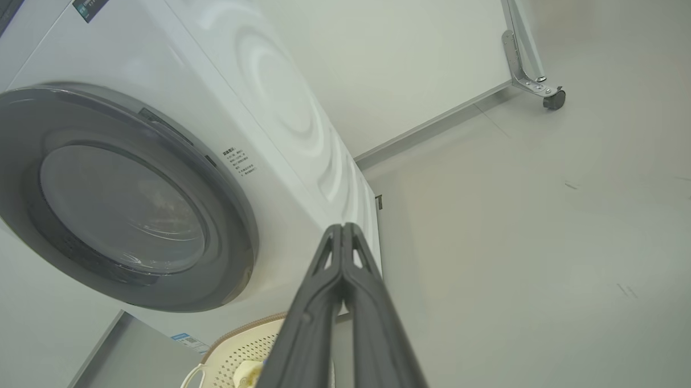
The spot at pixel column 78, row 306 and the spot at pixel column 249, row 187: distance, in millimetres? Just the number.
1225
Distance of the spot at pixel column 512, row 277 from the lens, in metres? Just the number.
0.526
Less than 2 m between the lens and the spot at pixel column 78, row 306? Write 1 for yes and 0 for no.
1
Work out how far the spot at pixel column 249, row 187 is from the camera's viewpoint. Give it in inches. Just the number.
17.0
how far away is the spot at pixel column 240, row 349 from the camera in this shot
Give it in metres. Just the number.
0.619
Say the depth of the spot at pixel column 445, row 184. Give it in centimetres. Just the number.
83.0
